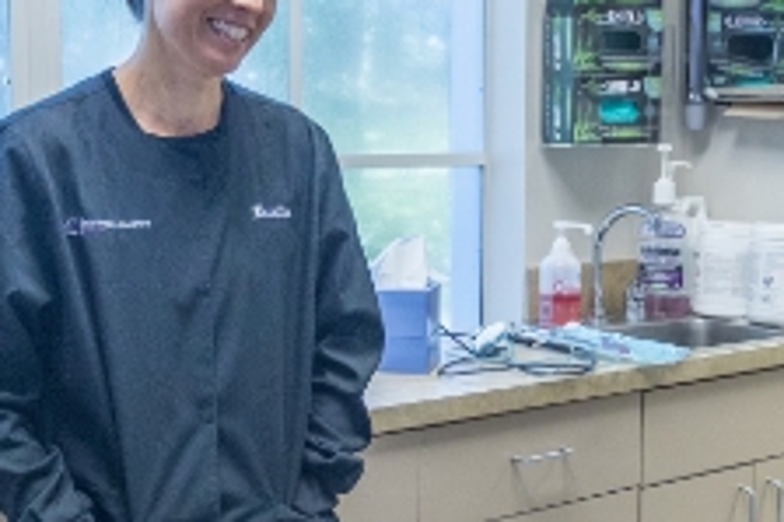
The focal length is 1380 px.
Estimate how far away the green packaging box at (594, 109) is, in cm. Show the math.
Opposite edges: (543, 108), (661, 108)
True size ≈ 23.5 cm
Size in the image = 661 - 543 = 118 px
Depth = focal length × true size / size in the image = 1380 × 23.5 / 118 = 274.8 cm
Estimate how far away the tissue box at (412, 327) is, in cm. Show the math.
Opposite edges: (408, 287), (408, 374)
True size ≈ 13.6 cm
Size in the image = 374 - 287 = 87 px
Depth = focal length × true size / size in the image = 1380 × 13.6 / 87 = 215.7 cm
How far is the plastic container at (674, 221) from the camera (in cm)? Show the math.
Opposite edges: (668, 143), (650, 321)
True size ≈ 36.7 cm
Size in the image = √((668 - 650)² + (321 - 143)²) = 179 px
Depth = focal length × true size / size in the image = 1380 × 36.7 / 179 = 282.9 cm
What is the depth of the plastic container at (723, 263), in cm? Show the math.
Opposite edges: (728, 221), (722, 318)
True size ≈ 19.7 cm
Size in the image = √((728 - 722)² + (318 - 221)²) = 97 px
Depth = focal length × true size / size in the image = 1380 × 19.7 / 97 = 280.3 cm
